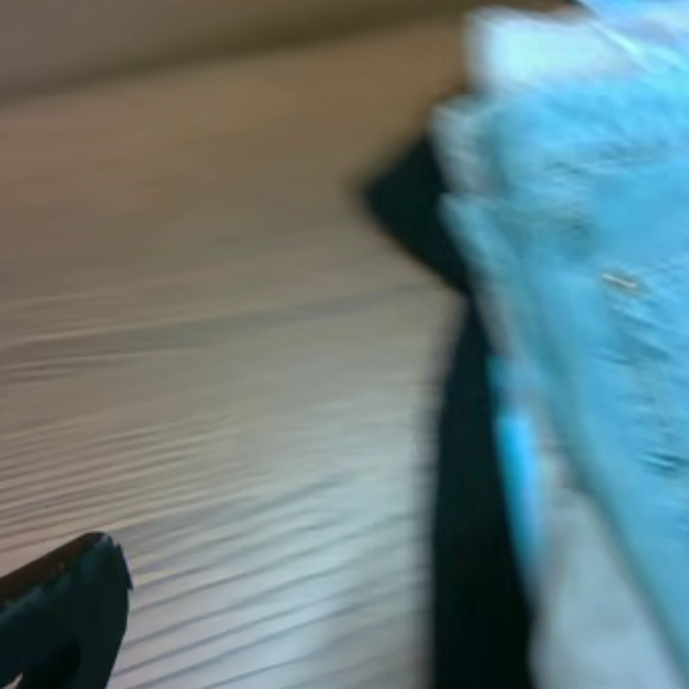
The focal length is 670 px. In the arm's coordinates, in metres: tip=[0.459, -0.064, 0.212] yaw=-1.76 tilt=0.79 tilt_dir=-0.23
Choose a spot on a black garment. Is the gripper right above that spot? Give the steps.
Black garment: at (476, 595)
Going straight down, the gripper lands at: (411, 576)
Gap right in the image ≈ 0.028 m
Gap up in the image ≈ -0.008 m
Image right, in the arm's axes = (cos(yaw), sin(yaw)) = (cos(-1.76), sin(-1.76)) = (-0.188, -0.982)
Image up, in the arm's axes = (-sin(yaw), cos(yaw)) = (0.982, -0.188)
Move = gap right · image right + gap up · image up = 0.028 · (-0.188, -0.982) + (-0.008) · (0.982, -0.188) = (-0.013, -0.026) m
Target = tip + move = (0.459, -0.064) + (-0.013, -0.026) = (0.446, -0.090) m
Distance to move = √((-0.013)² + (-0.026)²) = 0.029 m
Lined up (within 0.02 m)? 0.029 ≥ 0.02, so no
